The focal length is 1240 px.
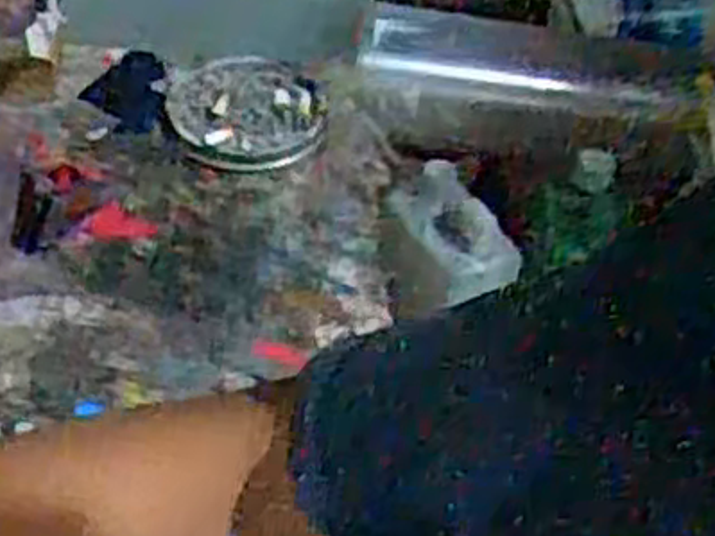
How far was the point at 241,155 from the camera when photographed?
732mm

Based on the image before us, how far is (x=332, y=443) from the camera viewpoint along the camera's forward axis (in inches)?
15.55

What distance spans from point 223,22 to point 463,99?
1.238 feet

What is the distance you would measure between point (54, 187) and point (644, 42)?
53.1cm

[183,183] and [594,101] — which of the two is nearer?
[183,183]

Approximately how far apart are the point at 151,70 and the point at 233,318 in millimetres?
195

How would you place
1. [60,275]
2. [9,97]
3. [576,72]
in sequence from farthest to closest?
[576,72] > [9,97] > [60,275]

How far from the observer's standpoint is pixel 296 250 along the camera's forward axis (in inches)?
27.15

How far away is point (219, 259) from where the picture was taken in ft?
2.208

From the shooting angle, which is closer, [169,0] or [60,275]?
[60,275]

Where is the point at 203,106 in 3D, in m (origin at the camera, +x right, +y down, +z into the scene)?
(-0.093, -0.097, 0.745)

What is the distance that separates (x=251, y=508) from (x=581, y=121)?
2.159ft

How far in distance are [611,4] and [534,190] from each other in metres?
0.251

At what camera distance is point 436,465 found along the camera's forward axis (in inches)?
15.64

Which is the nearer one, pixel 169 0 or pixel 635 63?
pixel 635 63

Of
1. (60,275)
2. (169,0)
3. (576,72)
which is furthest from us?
(169,0)

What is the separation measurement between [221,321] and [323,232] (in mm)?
92

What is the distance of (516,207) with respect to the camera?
84.8cm

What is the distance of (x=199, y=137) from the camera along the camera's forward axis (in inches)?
28.92

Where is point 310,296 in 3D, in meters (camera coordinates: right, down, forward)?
(-0.025, 0.015, 0.662)

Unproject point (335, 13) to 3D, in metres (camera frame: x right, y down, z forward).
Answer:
(-0.022, -0.252, 1.240)

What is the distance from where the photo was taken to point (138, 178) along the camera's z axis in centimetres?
69.9

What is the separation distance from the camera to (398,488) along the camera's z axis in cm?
39.9
